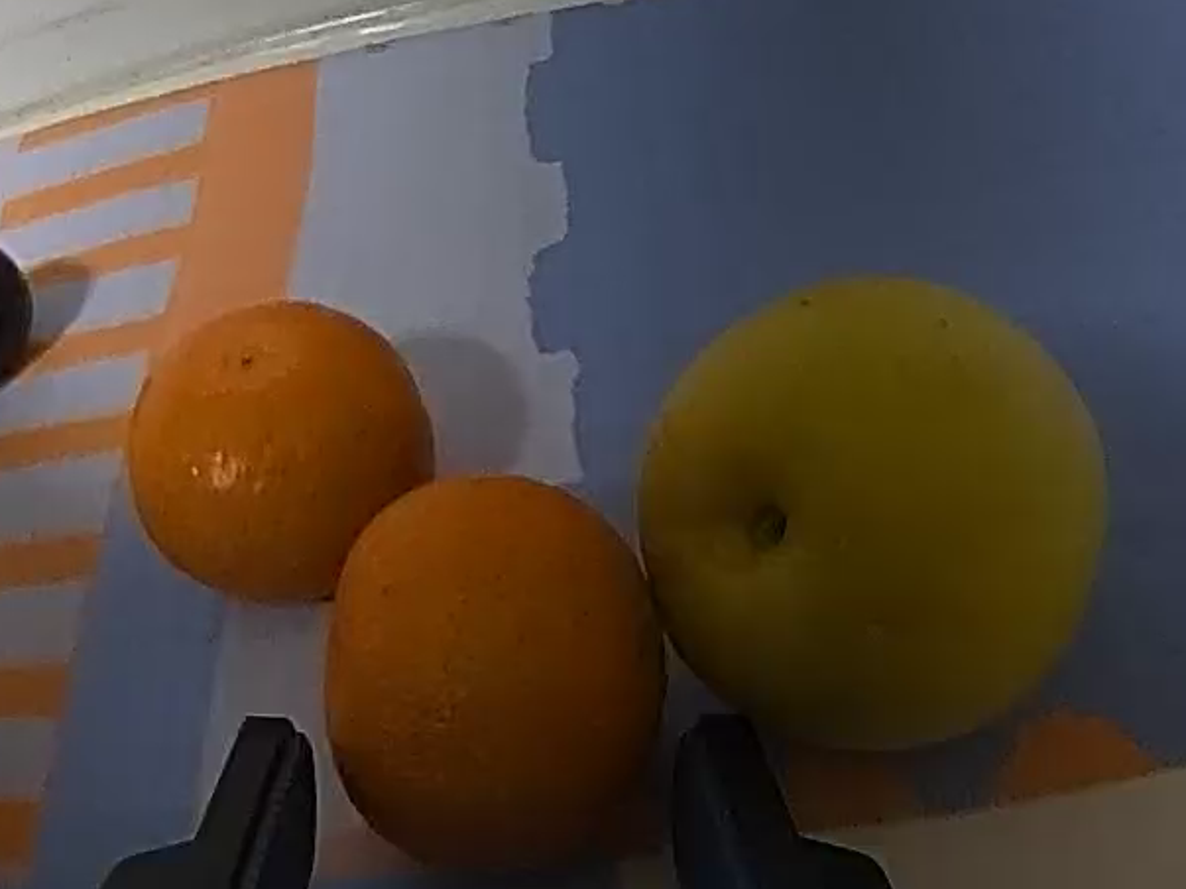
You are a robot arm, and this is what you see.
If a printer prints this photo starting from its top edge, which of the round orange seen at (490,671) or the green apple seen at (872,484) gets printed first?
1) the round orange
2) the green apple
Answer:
2) the green apple
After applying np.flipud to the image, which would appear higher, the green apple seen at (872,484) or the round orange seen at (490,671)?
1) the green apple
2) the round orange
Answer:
2) the round orange
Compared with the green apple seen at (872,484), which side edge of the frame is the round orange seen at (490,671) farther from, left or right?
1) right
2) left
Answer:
1) right
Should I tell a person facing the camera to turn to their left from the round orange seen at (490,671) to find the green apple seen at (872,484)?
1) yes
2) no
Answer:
1) yes
